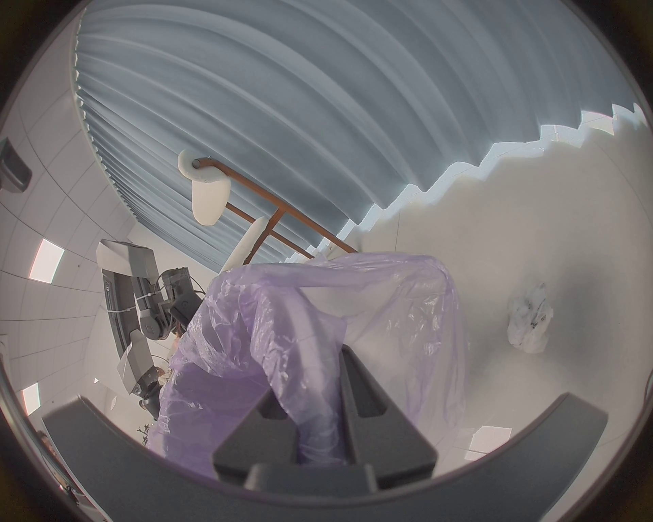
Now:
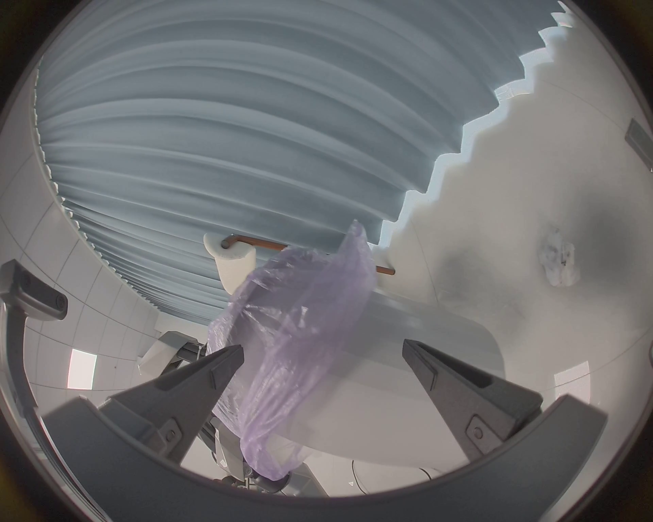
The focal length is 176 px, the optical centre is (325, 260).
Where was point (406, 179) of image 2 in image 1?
[411, 170]
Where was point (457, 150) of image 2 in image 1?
[476, 163]
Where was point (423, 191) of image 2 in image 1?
[424, 190]
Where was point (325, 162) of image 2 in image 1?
[335, 119]
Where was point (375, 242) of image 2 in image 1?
[357, 221]
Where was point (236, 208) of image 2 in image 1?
[233, 136]
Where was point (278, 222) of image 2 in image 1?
[269, 165]
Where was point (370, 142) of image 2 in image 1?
[387, 115]
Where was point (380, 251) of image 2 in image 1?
[357, 233]
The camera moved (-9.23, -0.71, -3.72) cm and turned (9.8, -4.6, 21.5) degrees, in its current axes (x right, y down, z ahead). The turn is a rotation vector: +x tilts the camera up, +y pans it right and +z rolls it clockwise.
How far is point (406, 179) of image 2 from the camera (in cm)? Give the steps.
Same point in image 1: (411, 170)
Lens distortion: too large to triangulate
Depth ≈ 59.9 cm
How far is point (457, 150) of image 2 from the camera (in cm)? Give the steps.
Same point in image 1: (476, 163)
Lens distortion: too large to triangulate
Depth ≈ 48.0 cm
